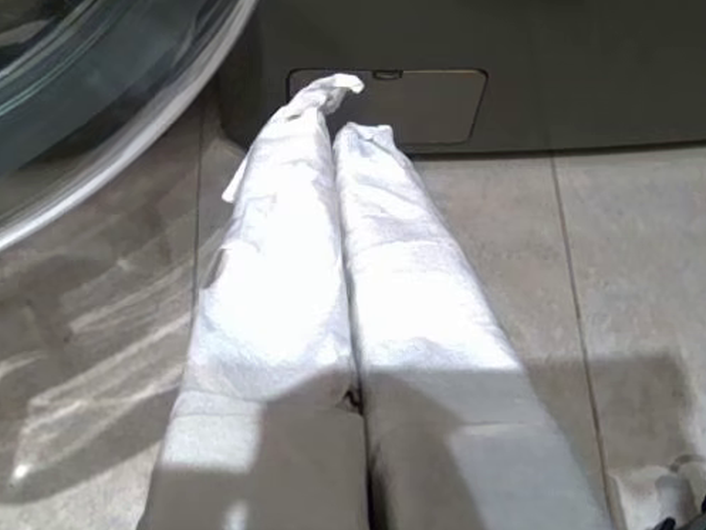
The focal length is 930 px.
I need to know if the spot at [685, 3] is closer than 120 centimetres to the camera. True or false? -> True
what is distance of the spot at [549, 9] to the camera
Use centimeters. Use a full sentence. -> The camera depth at the spot at [549, 9] is 71.5 centimetres.
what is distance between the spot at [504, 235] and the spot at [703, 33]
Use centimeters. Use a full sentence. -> Taking depth into account, the spot at [504, 235] and the spot at [703, 33] are 24.3 centimetres apart.
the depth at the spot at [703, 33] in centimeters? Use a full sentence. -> Relative to the camera, the spot at [703, 33] sits at a depth of 76.2 centimetres.
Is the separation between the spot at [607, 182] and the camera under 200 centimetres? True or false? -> True
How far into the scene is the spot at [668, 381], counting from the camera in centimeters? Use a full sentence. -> The spot at [668, 381] sits 83.2 centimetres from the camera.
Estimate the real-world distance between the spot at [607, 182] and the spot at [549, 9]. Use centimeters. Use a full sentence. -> The straight-line distance between the spot at [607, 182] and the spot at [549, 9] is 24.7 centimetres.
